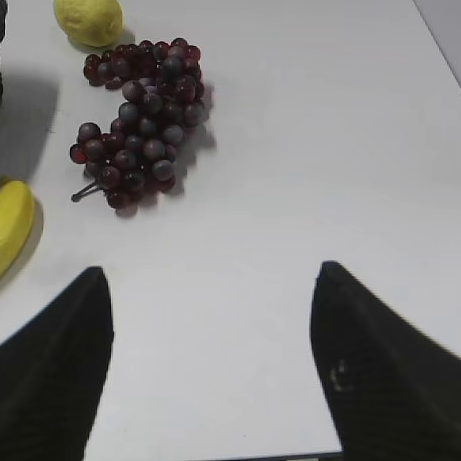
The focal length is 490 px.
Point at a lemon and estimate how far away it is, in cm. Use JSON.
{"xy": [88, 14], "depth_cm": 52.7}
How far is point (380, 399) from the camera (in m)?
0.084
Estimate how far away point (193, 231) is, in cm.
40.8
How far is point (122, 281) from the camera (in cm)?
38.3
